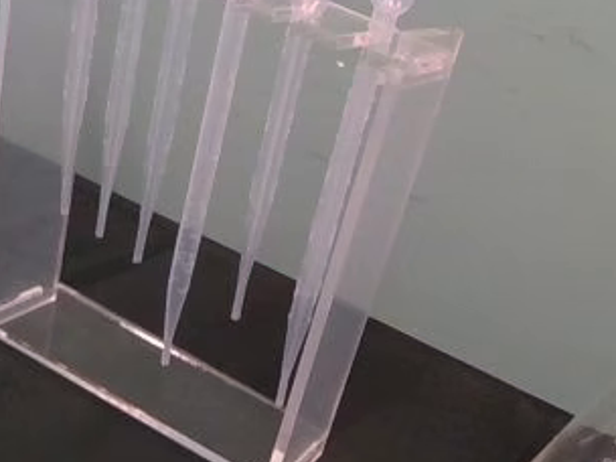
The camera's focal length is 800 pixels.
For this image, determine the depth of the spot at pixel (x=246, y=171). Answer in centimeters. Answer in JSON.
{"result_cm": 72.4}
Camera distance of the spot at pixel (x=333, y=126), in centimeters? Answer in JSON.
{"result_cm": 70.2}
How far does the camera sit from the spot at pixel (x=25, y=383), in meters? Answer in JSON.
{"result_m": 0.348}
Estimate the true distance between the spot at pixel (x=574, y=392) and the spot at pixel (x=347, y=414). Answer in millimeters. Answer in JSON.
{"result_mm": 375}
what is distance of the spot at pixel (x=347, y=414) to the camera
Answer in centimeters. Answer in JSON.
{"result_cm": 37.5}
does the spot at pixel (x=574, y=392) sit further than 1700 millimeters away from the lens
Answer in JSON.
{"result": false}
